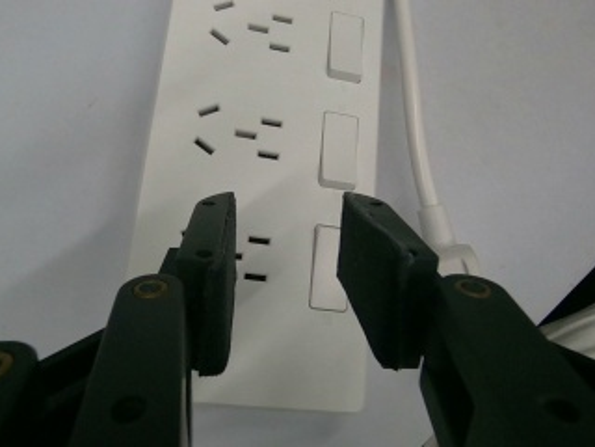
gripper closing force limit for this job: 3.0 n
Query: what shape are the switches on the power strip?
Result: they're rectangular.
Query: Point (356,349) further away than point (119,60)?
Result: no
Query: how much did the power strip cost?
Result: i can't tell its price from the photo.
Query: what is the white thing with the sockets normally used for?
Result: plugging in several electrical devices
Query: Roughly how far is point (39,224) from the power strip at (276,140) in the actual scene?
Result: 94 millimeters
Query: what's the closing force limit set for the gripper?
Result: the closing force limit is 3.0 n.
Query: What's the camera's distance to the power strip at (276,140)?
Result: 147 millimeters
